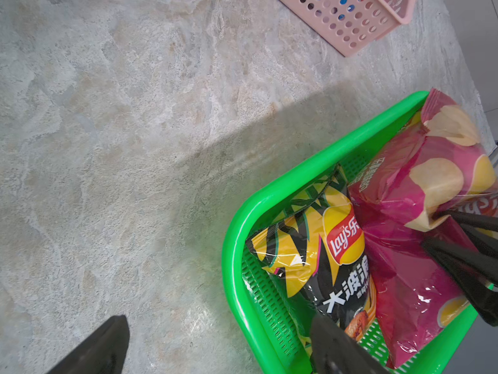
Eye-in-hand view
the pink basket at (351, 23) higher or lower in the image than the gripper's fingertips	higher
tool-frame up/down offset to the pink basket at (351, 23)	16.1 centimeters up
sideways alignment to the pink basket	19.0 centimeters to the right
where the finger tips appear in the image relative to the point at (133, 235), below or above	below
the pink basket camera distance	31.3 centimeters
